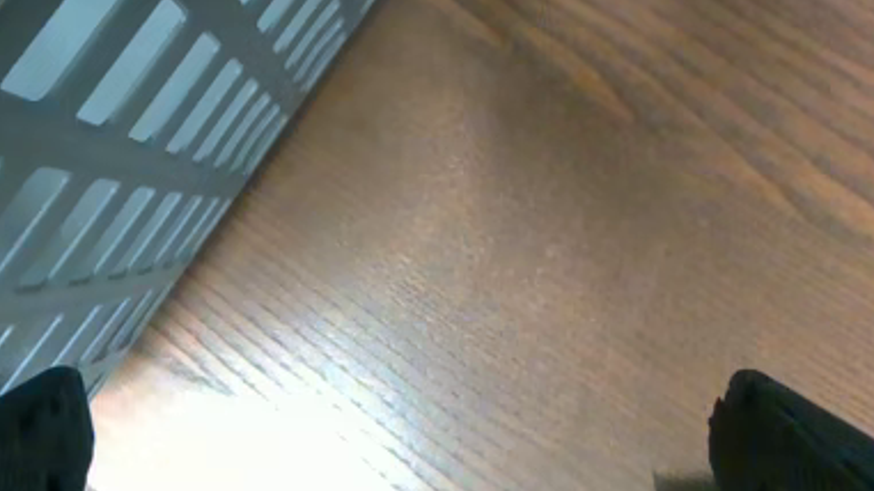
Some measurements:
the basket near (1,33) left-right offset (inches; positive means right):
-2.1
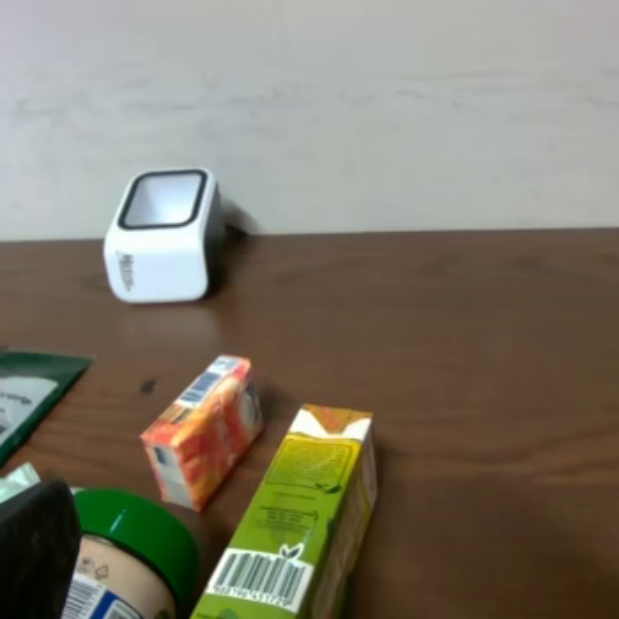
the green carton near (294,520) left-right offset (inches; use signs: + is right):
-1.0
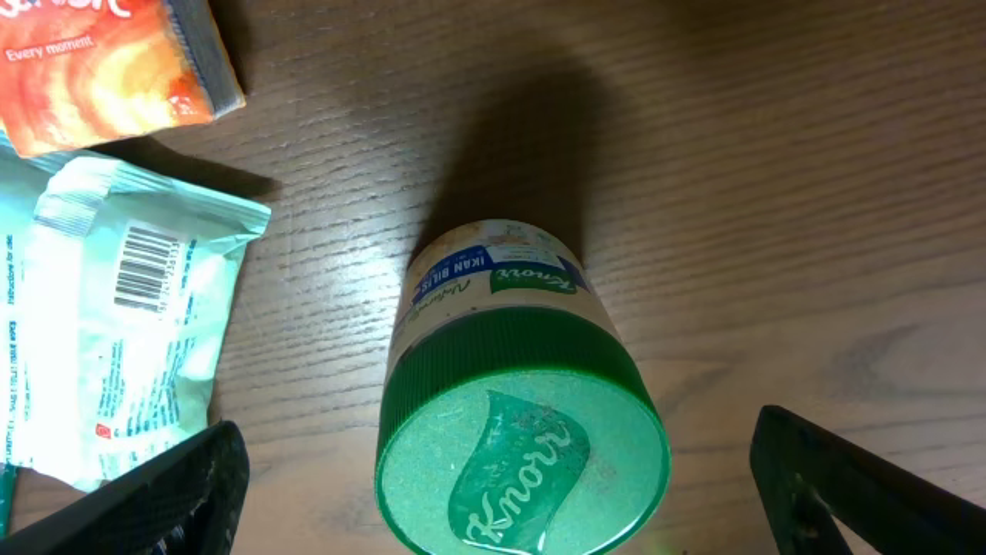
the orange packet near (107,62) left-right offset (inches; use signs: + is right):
-3.5
